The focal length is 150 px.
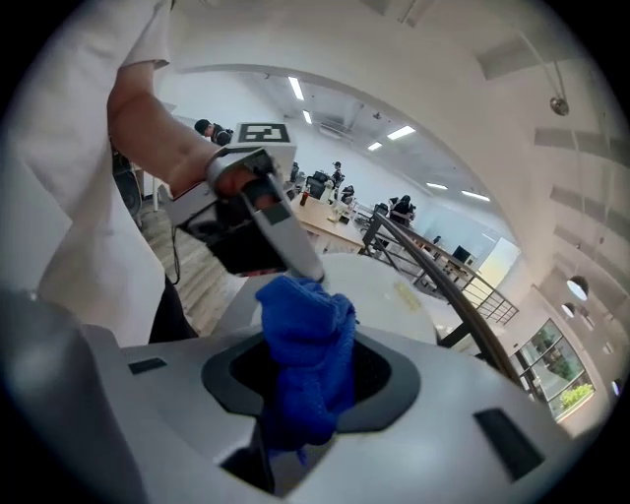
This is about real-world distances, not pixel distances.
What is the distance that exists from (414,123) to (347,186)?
15.354 ft

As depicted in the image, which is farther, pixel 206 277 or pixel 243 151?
pixel 206 277

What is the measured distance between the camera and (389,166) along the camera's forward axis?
5.240 meters

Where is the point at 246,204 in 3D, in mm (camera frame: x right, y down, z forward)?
(-59, -38, 118)

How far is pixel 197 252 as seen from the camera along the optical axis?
1663 millimetres

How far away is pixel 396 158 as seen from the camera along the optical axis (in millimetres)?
5053

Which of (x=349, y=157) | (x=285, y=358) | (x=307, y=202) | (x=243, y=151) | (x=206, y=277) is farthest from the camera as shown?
(x=349, y=157)

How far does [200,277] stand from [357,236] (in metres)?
1.776

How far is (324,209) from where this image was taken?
191.3 centimetres

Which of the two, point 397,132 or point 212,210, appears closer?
point 212,210

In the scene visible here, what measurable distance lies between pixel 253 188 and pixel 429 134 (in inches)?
83.45

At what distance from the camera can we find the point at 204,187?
0.376ft

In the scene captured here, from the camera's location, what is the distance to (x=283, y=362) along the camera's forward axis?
0.068m

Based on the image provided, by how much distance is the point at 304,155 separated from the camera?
5273mm

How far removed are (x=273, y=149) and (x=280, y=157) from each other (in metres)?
0.014

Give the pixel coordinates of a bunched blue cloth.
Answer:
(307,340)

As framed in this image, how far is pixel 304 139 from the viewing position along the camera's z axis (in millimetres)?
5031

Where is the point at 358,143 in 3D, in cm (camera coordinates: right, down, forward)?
(167.9, -411.4, 496.1)
